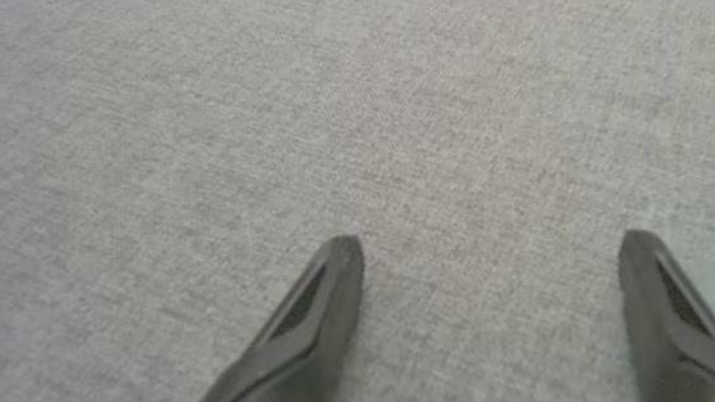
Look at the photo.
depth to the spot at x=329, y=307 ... 4 inches.
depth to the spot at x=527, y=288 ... 4 inches.
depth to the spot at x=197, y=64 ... 7 inches.
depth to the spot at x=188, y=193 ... 5 inches.
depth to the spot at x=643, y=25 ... 6 inches.
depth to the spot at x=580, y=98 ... 5 inches.
